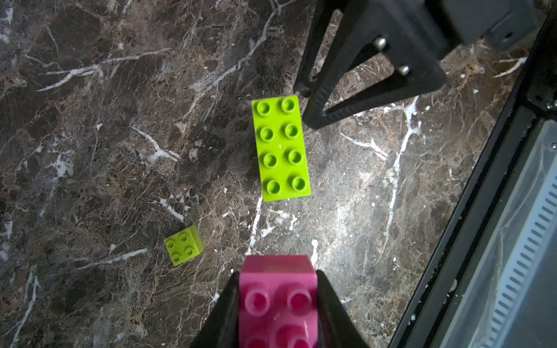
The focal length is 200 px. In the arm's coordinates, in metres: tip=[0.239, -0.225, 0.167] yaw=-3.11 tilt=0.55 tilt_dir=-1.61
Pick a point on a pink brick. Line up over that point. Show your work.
Pink brick: pixel (277, 278)
Where the gripper would land: (273, 279)
Gap right in the picture ≈ 0.000 m
Gap up in the picture ≈ 0.008 m
Picture right, in the arm's axes = (cos(yaw), sin(yaw)) = (cos(-3.11), sin(-3.11)) = (-1.000, -0.032)
Picture up, in the arm's axes = (-sin(yaw), cos(yaw)) = (0.032, -1.000)
Move = gap right × picture right + gap up × picture up = 0.000 × (-1.000, -0.032) + 0.008 × (0.032, -1.000) = (0.000, -0.008) m
Target = tip + move = (0.239, -0.225) + (0.000, -0.008) = (0.239, -0.233) m
Length of the move = √(0.000² + (-0.008)²) = 0.008 m
Lined up to begin with (within 0.02 m)? 0.008 < 0.02, so yes
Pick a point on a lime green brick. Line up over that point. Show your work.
Lime green brick: pixel (277, 120)
Where the gripper would land: (273, 279)
Gap right in the picture ≈ 0.004 m
Gap up in the picture ≈ 0.083 m
Picture right, in the arm's axes = (cos(yaw), sin(yaw)) = (cos(-3.11), sin(-3.11)) = (-1.000, -0.032)
Picture up, in the arm's axes = (-sin(yaw), cos(yaw)) = (0.032, -1.000)
Move = gap right × picture right + gap up × picture up = 0.004 × (-1.000, -0.032) + 0.083 × (0.032, -1.000) = (-0.001, -0.083) m
Target = tip + move = (0.239, -0.225) + (-0.001, -0.083) = (0.238, -0.308) m
Length of the move = √((-0.001)² + (-0.083)²) = 0.083 m
Lined up to begin with (within 0.02 m)? 0.083 ≥ 0.02, so no
